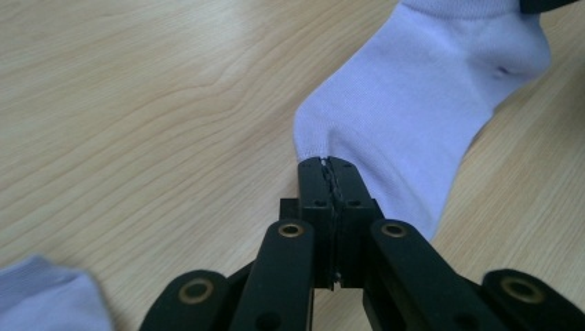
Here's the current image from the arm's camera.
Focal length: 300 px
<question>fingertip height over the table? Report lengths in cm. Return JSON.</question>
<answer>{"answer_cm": 4.6}</answer>
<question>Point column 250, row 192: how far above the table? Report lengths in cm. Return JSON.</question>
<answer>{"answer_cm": 0.0}</answer>
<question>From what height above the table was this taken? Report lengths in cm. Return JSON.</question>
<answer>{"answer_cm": 14.9}</answer>
